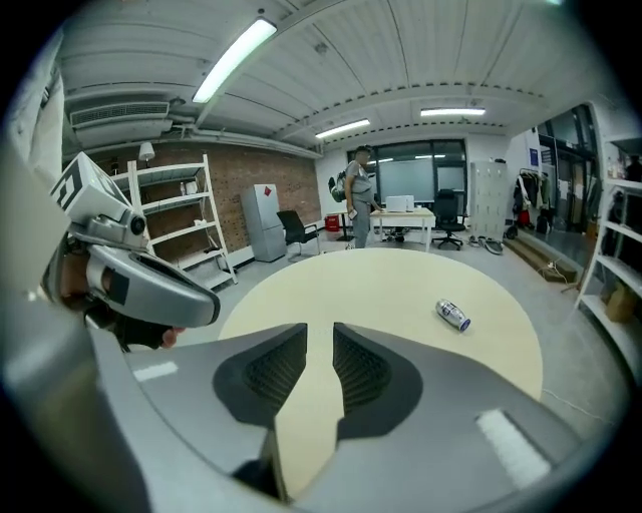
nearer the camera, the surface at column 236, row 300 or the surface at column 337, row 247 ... The surface at column 236, row 300.
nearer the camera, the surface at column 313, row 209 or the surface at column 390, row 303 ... The surface at column 390, row 303.
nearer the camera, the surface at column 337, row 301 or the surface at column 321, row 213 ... The surface at column 337, row 301.
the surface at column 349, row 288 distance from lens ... 0.5 metres.
